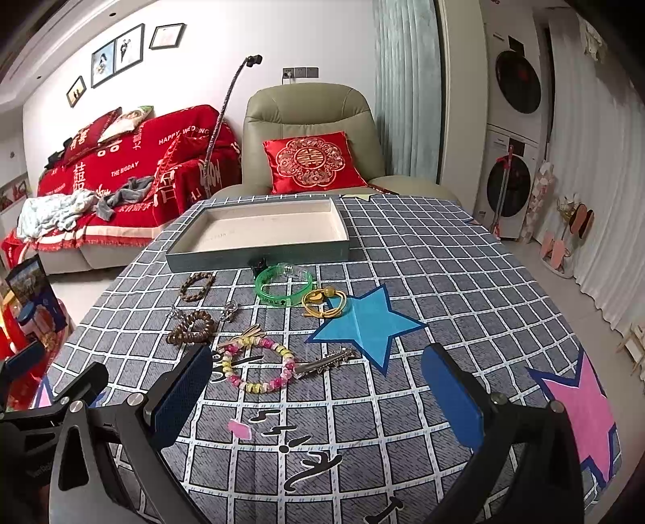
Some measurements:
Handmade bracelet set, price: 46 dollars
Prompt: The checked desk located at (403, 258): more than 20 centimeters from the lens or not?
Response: yes

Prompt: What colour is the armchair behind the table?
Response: The armchair is olive green.

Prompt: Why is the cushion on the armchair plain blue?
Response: It isn't; it's red with a pale round pattern.

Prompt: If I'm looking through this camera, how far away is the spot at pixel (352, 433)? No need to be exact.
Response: about 17 centimeters

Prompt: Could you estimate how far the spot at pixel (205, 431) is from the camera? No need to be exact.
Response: about 16 centimeters

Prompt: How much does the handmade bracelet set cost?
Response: 46 dollars

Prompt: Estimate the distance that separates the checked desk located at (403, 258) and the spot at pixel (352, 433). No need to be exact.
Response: about 28 centimeters

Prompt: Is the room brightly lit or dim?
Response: Brightly lit

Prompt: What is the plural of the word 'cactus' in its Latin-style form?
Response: Cacti

